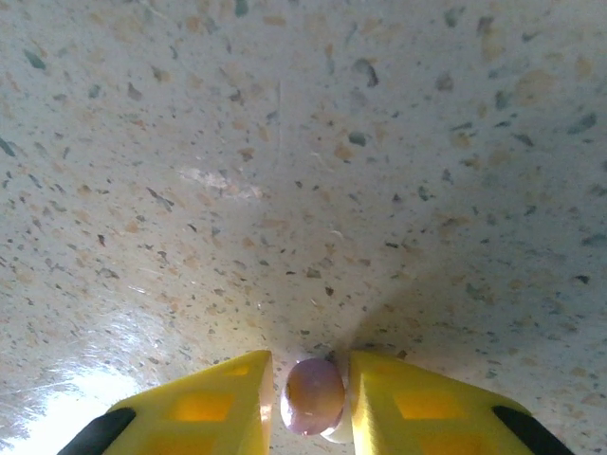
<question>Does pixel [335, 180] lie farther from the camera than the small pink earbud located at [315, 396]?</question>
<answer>nope</answer>
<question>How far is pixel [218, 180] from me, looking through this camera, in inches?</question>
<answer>2.9 inches</answer>
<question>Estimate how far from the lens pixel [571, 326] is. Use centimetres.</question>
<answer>7.0 centimetres</answer>
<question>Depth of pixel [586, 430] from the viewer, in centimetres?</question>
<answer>8.5 centimetres</answer>
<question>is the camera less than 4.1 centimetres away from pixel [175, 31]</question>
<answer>nope</answer>
